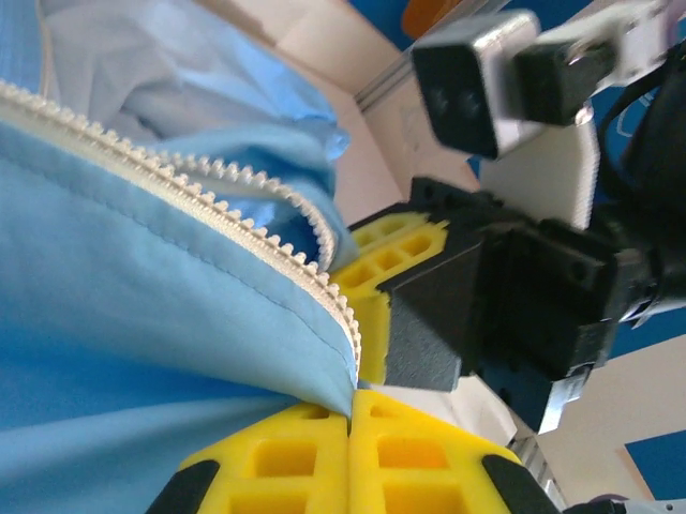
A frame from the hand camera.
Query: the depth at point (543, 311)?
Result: 14.0 cm
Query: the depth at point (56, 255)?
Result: 8.1 cm
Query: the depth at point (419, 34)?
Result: 78.6 cm
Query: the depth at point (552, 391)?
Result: 13.7 cm
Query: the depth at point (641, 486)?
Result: 64.3 cm
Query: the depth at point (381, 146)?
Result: 88.4 cm
